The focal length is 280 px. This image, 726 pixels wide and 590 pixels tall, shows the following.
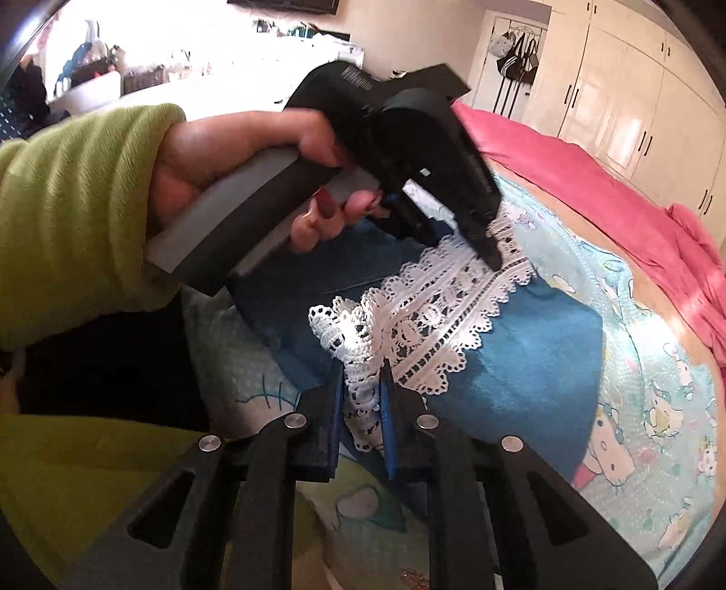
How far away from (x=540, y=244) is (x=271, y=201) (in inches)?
14.07

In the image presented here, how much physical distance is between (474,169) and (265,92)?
63.43 inches

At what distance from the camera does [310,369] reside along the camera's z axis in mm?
144

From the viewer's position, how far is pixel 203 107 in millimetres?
1016

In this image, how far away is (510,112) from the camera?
7.722 feet

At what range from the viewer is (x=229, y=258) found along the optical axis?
3.96 inches

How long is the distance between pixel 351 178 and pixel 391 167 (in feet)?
0.070

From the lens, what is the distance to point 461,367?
0.149 meters

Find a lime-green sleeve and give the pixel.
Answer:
(77, 213)

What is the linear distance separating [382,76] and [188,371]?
8.546 feet

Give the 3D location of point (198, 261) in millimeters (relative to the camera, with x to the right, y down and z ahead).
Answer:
(-62, -14, 93)

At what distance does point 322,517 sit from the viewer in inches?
4.59

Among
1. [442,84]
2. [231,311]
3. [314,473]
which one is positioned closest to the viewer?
[314,473]

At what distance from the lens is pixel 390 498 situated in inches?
4.44

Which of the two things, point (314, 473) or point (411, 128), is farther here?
point (411, 128)

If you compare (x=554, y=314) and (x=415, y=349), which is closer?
(x=415, y=349)

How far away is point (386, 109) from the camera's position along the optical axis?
0.326 feet

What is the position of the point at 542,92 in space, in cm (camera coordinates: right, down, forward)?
(166.3, -188.3, 159.3)
